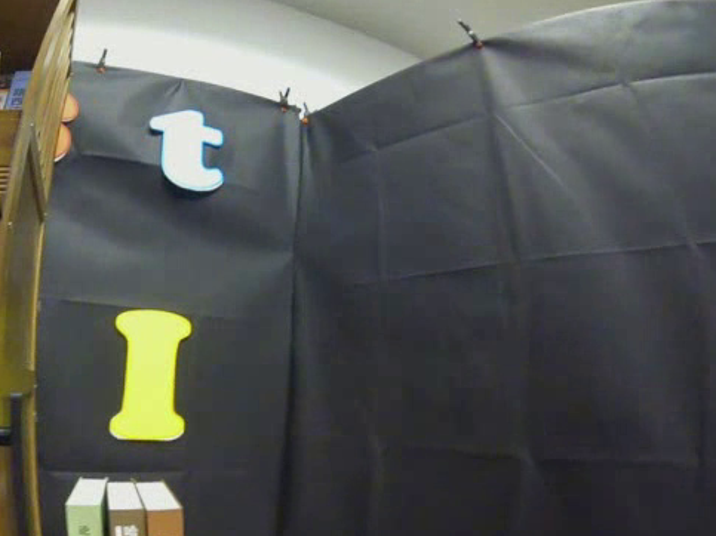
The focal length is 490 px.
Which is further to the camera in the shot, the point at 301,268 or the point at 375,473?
the point at 301,268

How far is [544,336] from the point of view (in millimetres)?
722

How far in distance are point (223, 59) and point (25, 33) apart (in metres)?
0.786

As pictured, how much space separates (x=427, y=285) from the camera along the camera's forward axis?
915mm

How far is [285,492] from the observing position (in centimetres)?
103.7

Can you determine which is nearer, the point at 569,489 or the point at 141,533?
the point at 141,533

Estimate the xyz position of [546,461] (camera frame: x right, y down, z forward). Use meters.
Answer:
(0.317, 0.313, 0.653)

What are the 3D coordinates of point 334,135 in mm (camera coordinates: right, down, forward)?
(-44, -406, 1242)

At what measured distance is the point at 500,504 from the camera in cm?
67.8

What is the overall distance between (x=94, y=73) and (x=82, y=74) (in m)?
0.034

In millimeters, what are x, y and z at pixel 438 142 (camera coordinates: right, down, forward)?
(180, -300, 970)

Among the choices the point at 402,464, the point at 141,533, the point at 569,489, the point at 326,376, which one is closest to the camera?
the point at 141,533

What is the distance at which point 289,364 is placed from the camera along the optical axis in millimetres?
1135

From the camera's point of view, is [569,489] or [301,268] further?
[301,268]

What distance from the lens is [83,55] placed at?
1081 mm

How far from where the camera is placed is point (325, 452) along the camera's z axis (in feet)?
3.233

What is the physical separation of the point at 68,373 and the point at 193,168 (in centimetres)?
63.3

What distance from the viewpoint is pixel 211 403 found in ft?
3.265

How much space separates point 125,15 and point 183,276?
3.553 feet

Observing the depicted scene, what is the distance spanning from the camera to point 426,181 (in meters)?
0.976

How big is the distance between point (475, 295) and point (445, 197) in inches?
9.09

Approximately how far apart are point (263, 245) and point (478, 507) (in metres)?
0.833

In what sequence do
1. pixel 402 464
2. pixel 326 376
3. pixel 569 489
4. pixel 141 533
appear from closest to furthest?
pixel 141 533
pixel 569 489
pixel 402 464
pixel 326 376
